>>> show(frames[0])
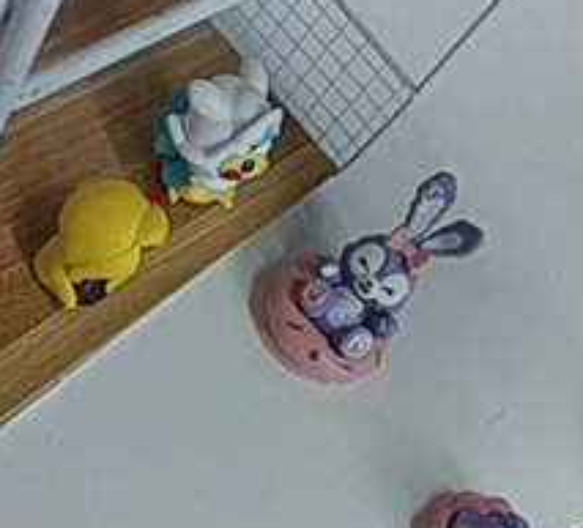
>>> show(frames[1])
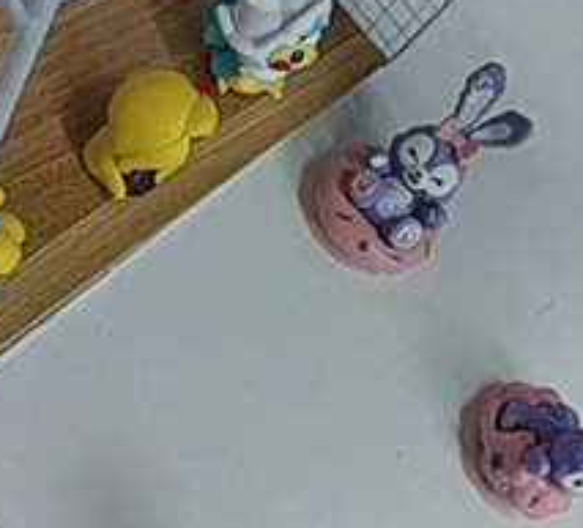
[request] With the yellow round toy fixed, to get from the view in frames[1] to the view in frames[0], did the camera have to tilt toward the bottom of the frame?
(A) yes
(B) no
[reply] (B) no
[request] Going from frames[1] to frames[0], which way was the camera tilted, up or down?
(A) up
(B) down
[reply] (A) up
